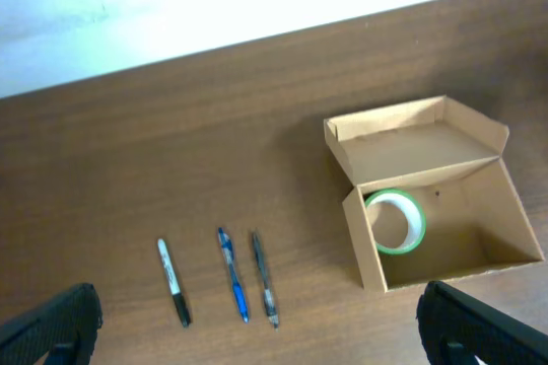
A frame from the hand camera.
The green tape roll at 393,197 is fixed in place; which horizontal direction should the black marker at 179,300 be shifted to reach it?
right

The green tape roll at 393,197: which way does the blue pen at 224,238 have to move to get there, right or left?
right

quick one: in the image, would the green tape roll at 393,197 go down or up to get to the black marker at 179,300?
down

Does moving the gripper forward 200 mm result in the fingertips stopping short of the green tape roll at 393,197?
yes

